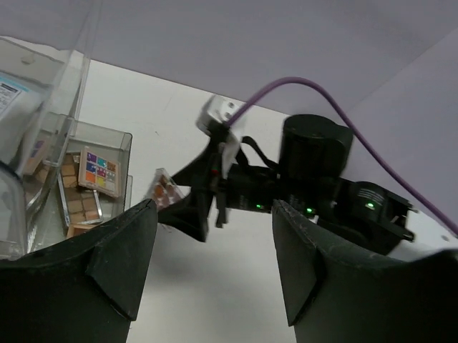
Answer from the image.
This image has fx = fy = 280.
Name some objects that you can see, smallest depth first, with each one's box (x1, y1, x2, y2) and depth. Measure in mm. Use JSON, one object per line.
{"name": "colorful eyeshadow palette", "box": [24, 139, 48, 175], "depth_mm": 310}
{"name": "clear plastic bin", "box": [0, 0, 102, 259], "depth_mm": 368}
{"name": "clear plastic bin", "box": [30, 121, 132, 251], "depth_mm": 412}
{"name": "colorful eyeshadow palette", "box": [58, 154, 103, 227], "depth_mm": 425}
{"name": "colorful eyeshadow palette", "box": [78, 147, 121, 198], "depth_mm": 451}

